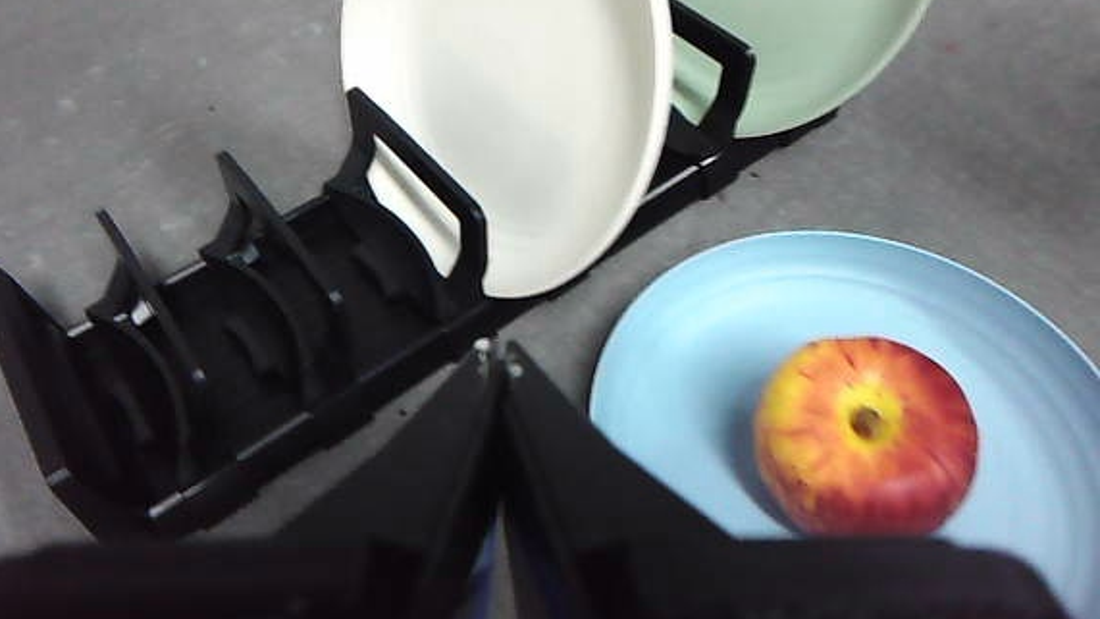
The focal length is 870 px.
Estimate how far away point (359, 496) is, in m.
0.09
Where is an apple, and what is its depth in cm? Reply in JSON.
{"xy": [865, 442], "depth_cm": 29.2}
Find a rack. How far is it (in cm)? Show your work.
Location: (199, 380)
Edge pixels: (23, 419), (484, 218)
Size in the image = √((484 - 23)² + (419 - 218)²) = 503 px
True size ≈ 18.0 cm
Distance from the camera = focal length · true size / size in the image = 870 · 18.0 / 503 = 31.1 cm
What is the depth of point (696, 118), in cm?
44.2
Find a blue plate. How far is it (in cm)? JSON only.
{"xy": [690, 355], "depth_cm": 38.6}
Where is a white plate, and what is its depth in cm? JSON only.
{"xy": [507, 27], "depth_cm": 38.6}
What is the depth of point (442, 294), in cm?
39.4
